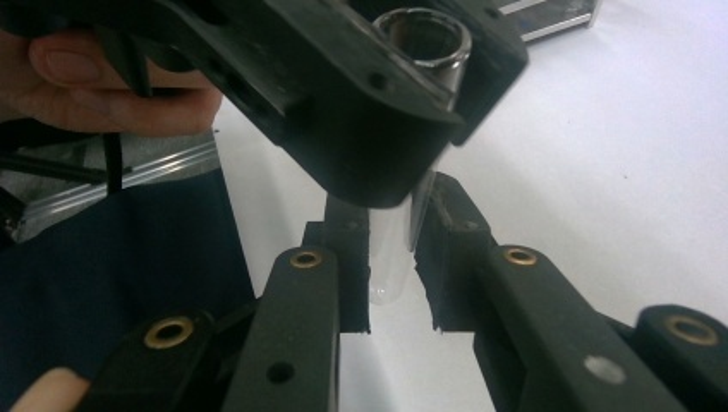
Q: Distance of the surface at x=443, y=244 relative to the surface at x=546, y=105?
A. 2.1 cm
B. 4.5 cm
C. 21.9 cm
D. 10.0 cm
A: C.
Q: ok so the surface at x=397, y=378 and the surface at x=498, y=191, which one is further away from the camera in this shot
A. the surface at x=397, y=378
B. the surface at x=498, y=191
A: B.
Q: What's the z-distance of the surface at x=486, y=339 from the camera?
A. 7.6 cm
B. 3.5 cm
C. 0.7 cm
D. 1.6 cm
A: A.
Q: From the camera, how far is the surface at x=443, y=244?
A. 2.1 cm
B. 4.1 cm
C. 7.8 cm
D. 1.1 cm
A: C.
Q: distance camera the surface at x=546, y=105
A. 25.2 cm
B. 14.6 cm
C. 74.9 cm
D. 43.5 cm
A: A.
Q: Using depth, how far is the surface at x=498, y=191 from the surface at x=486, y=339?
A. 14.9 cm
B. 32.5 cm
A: A.
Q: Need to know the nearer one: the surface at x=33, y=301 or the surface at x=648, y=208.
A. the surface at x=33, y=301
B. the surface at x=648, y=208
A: B.
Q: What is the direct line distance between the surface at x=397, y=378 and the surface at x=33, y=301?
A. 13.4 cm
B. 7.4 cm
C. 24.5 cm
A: C.
